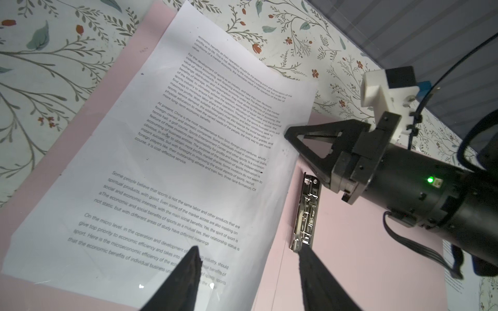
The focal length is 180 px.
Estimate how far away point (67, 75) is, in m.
0.170
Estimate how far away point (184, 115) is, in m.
0.207
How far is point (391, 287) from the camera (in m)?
0.277
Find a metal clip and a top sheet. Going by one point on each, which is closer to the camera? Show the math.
Metal clip: pixel (310, 188), depth ≈ 24.1 cm
Top sheet: pixel (177, 177), depth ≈ 18.9 cm
Compare the depths: 18.9 < 24.1
Closer to the camera: top sheet
